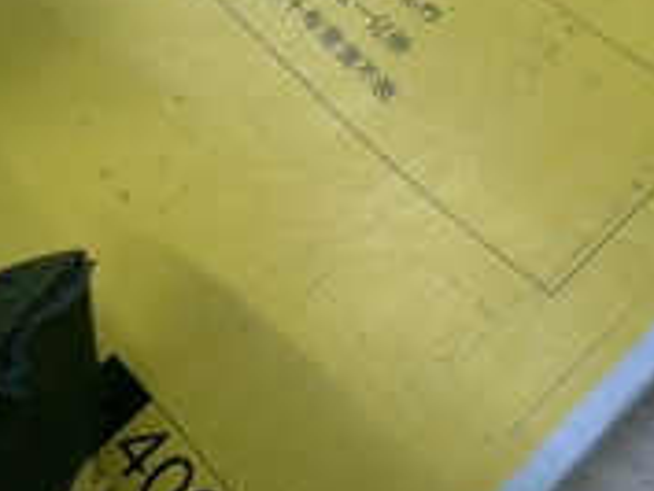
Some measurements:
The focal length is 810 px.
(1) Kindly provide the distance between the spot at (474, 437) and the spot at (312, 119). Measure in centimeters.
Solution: Approximately 4.3 cm
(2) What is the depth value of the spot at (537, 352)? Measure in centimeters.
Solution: Approximately 8.7 cm
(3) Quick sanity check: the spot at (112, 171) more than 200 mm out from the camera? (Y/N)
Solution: N
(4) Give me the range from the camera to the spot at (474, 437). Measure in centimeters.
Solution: Approximately 8.5 cm
